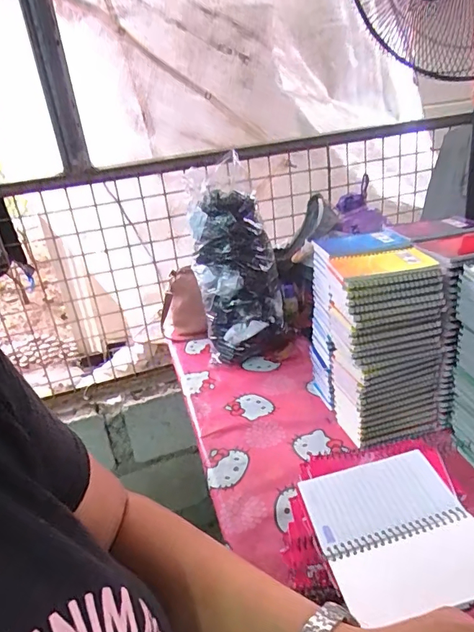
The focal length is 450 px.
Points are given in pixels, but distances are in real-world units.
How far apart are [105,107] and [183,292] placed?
21.82 inches

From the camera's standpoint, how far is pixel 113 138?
120.3 centimetres

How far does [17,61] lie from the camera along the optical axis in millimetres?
857

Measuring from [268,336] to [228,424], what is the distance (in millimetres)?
242

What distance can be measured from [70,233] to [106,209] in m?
0.100

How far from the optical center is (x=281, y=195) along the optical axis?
117.2 cm

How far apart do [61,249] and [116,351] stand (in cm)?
30.7

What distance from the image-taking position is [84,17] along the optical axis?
107.7cm

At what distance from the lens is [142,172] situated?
102.6 cm

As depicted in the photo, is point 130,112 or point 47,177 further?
point 130,112

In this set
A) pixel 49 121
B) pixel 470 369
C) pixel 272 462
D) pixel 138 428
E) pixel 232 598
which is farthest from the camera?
pixel 138 428

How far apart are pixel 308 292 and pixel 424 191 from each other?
56.4 centimetres

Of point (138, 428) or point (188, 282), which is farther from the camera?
point (138, 428)

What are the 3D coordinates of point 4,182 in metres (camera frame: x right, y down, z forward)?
(-0.495, -0.283, 0.958)

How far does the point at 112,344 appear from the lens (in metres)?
1.198

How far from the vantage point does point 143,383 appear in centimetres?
124.9

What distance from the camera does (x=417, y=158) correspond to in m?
1.268

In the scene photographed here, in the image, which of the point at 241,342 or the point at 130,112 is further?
the point at 130,112

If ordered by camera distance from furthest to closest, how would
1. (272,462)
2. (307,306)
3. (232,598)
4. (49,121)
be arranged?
(307,306) → (49,121) → (272,462) → (232,598)

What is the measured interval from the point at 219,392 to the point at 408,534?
0.506m

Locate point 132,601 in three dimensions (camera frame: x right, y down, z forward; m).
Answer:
(-0.059, 0.161, 0.254)

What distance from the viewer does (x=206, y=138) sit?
1186 millimetres

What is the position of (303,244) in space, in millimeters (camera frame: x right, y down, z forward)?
(151, -164, 1033)
